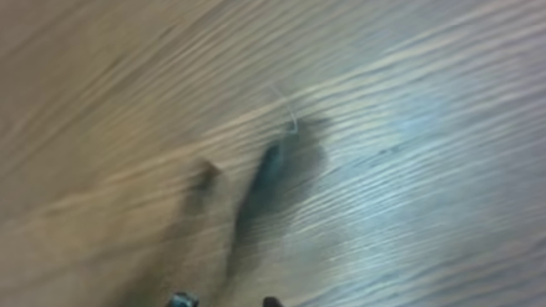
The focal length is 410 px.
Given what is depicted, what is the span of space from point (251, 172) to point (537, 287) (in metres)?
0.224

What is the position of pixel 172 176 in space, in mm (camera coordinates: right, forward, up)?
(-98, 387, -22)

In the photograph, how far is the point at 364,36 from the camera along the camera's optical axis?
0.341m

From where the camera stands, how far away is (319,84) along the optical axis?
348mm

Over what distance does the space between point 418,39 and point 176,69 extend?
0.724ft

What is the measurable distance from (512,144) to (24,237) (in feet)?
1.620

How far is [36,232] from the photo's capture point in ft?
1.445

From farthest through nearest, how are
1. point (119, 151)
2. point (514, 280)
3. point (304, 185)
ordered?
point (119, 151)
point (304, 185)
point (514, 280)

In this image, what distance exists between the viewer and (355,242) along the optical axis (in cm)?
32.4

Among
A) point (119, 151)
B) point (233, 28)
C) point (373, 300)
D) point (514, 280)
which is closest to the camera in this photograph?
point (514, 280)

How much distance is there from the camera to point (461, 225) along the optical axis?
0.990 feet

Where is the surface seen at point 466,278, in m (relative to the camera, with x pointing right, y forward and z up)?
(0.137, 0.297, -0.089)

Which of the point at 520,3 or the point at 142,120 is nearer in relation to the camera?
the point at 520,3

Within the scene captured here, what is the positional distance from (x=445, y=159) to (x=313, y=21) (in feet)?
0.514

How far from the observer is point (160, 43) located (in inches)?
16.13

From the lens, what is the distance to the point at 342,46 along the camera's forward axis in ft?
1.135

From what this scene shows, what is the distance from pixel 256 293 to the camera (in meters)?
0.346

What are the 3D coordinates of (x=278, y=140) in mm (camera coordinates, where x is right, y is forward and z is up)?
(4, 355, 11)

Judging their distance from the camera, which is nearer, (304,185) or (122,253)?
(304,185)

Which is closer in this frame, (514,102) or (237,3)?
(514,102)

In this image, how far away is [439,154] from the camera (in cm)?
31.2

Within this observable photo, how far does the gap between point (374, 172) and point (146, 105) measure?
0.765ft

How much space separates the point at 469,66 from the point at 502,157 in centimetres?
7.0
